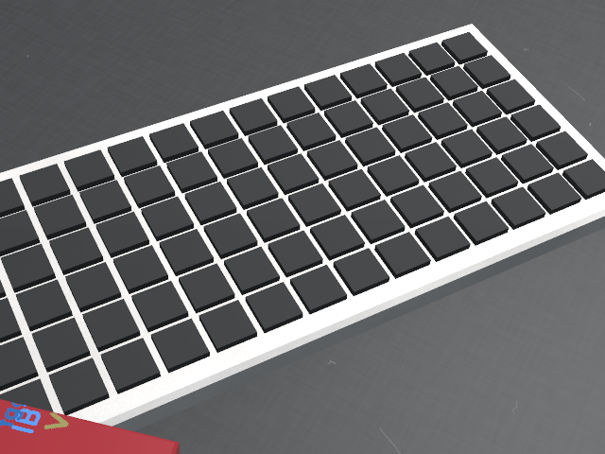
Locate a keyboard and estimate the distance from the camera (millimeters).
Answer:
(278,227), 370 millimeters

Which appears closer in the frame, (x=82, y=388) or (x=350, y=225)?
(x=82, y=388)

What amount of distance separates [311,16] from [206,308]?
0.200 metres

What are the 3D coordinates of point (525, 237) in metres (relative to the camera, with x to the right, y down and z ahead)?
(0.091, 0.004, 0.377)

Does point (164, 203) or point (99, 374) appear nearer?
point (99, 374)

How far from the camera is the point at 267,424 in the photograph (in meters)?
0.333

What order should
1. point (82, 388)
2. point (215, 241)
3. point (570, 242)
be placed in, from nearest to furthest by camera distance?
1. point (82, 388)
2. point (215, 241)
3. point (570, 242)

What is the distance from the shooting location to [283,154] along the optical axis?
1.299 feet

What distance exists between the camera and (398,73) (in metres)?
0.433

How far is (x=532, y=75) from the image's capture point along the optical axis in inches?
18.24

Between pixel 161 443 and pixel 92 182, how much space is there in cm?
18.0

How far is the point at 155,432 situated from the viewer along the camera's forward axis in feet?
1.078

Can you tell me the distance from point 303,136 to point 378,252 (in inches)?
2.69

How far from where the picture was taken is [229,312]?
0.342 meters

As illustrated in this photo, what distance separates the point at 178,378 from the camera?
327 mm

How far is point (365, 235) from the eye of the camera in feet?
1.220

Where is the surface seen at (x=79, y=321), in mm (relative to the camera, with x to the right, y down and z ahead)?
(-82, 35, 340)

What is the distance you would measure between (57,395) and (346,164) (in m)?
0.154
